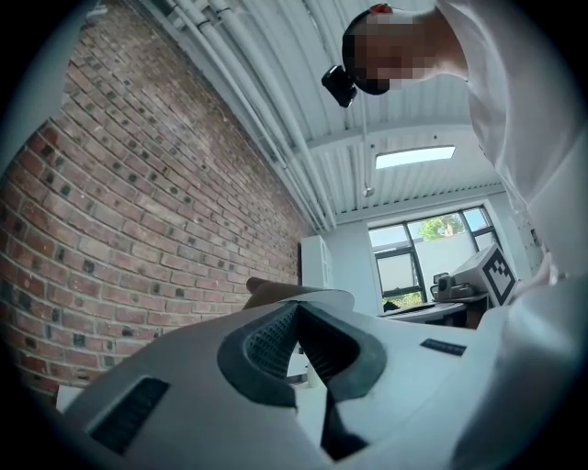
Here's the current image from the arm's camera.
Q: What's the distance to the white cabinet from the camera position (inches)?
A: ~62.6 in
